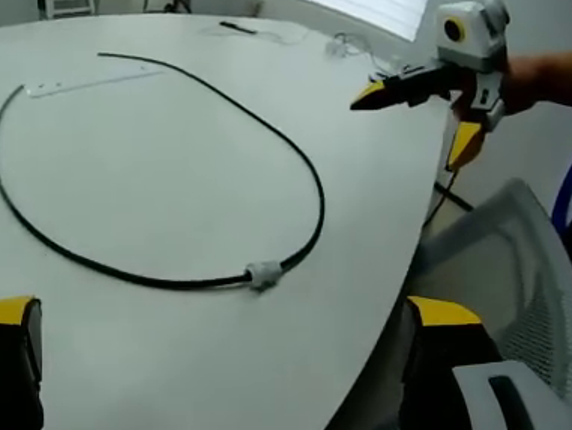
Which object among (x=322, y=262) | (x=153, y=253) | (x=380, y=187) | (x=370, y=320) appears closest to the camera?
(x=153, y=253)

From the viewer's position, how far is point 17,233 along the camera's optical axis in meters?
0.216

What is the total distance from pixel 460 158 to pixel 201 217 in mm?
279

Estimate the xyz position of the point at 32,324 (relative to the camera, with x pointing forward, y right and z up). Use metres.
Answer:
(0.071, -0.075, -0.039)

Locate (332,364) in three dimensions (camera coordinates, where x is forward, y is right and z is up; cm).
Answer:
(25.3, 4.5, -13.0)

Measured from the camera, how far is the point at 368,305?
1.036 feet

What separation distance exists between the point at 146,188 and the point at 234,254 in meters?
0.125

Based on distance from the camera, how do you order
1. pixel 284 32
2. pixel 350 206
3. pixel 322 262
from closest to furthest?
1. pixel 322 262
2. pixel 350 206
3. pixel 284 32

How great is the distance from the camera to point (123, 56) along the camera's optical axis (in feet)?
1.961

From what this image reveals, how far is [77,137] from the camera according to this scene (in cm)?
34.3

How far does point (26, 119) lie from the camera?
326 mm

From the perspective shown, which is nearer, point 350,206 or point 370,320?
point 370,320

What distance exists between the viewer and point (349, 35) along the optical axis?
2.230m

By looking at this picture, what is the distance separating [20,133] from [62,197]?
0.154m

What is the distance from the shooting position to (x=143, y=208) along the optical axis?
0.305m

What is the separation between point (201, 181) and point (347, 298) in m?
0.215

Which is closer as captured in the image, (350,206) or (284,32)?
(350,206)

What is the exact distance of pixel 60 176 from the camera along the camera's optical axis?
0.286 m

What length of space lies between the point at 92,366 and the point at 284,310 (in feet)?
0.547

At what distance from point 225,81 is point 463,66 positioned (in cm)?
51.0

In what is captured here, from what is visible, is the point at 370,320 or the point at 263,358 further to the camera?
the point at 370,320

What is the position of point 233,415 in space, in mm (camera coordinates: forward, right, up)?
(195, -29, -147)

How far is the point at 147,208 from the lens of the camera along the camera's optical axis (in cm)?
30.7
